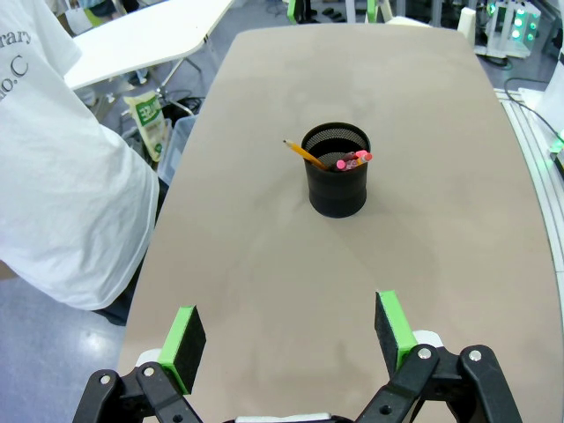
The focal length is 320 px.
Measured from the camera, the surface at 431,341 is 10 centimetres away.
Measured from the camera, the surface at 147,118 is 168 centimetres away.
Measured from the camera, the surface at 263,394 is 33 centimetres away.
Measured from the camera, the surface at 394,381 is 8 centimetres away.
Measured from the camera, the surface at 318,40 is 68 centimetres away.
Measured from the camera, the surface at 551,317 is 30 centimetres away.
